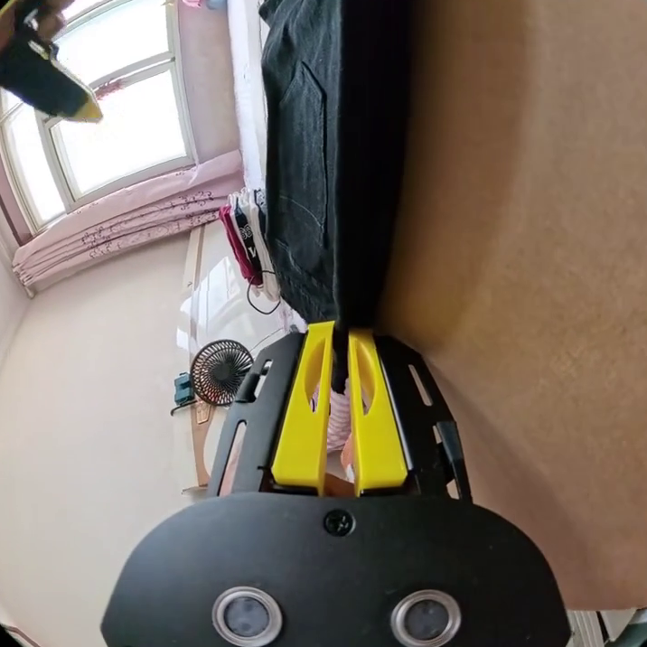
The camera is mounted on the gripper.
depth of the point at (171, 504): 37 inches.
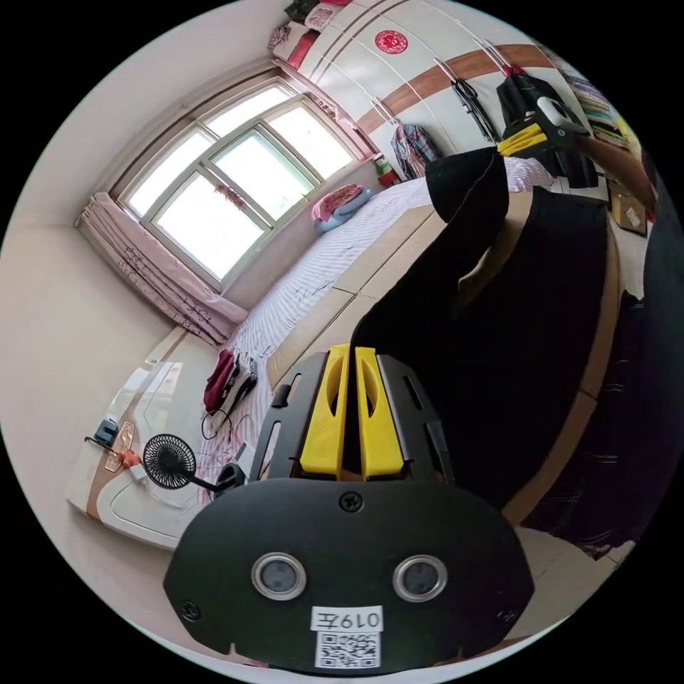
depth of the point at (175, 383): 51 inches.
